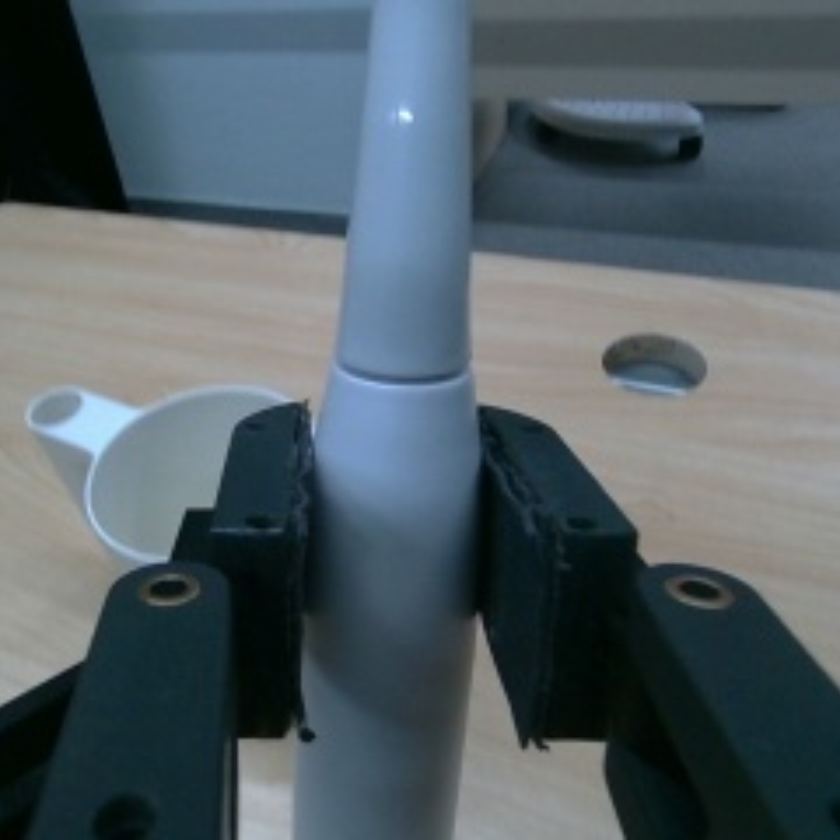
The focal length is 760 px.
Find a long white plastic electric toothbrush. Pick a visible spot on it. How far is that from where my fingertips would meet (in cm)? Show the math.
Where the fingertips would meet: pixel (380, 463), depth ≈ 11.2 cm
Long white plastic electric toothbrush: pixel (390, 579), depth ≈ 9.0 cm
Forward = object depth - fingertip depth = 9.0 - 11.2 = -2.2 cm
Right of the fingertips ≈ -0.1 cm
Down from the fingertips ≈ 1.2 cm
Total distance = √(forward² + right² + down²) = √((-2.2)² + (-0.1)² + 1.2²) = 2.5 cm
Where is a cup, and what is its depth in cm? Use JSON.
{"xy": [134, 456], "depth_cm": 25.9}
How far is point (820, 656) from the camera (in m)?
0.262
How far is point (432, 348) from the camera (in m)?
0.086
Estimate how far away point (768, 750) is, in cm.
5.1
